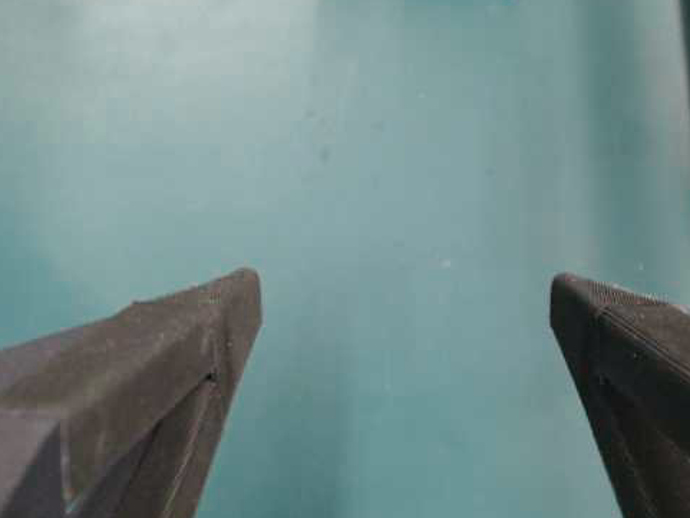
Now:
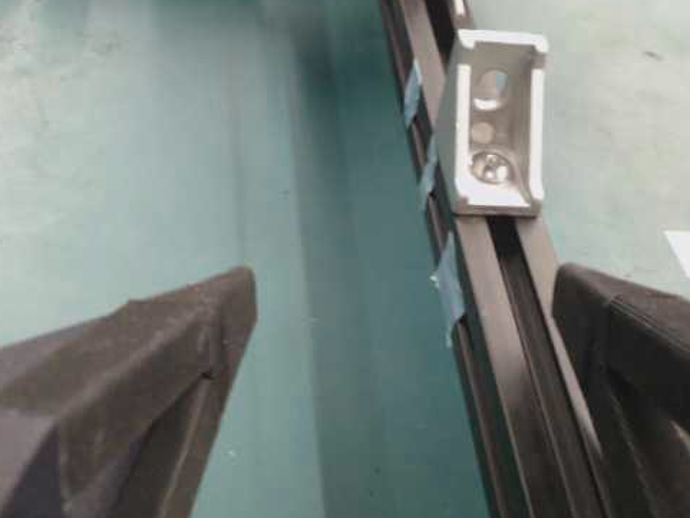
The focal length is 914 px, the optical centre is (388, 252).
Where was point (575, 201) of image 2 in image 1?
out of view
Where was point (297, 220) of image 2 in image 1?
[683, 60]
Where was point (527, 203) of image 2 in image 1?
out of view
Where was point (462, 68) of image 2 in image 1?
out of view
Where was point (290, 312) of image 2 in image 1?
[680, 149]
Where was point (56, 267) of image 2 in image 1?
[487, 96]
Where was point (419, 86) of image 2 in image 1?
out of view
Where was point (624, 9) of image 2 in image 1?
out of view
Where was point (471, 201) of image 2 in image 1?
out of view
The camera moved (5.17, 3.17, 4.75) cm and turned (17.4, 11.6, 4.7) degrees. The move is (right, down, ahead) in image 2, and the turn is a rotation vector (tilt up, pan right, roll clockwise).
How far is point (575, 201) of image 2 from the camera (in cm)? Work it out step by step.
Match in image 1: out of view, so can't triangulate
Estimated depth ≈ 25.9 cm
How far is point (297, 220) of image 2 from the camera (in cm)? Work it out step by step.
Match in image 1: (683, 60)
Lens distortion: small
With the camera's turn undone = (683, 60) rotated by (-17.4, -11.6, -4.7) degrees = (480, 329)
Parallax in x = 480 − 297 = 183 px
Pixels from centre = 480 − 388 = 92 px
Depth = (focal length × move right − pixels from centre × move ahead) ÷ parallax = (914 × 5.17 − 92 × 4.75) ÷ 183 = (4725.38 − 437) ÷ 183 = 4288.38 ÷ 183 = 23.4 cm
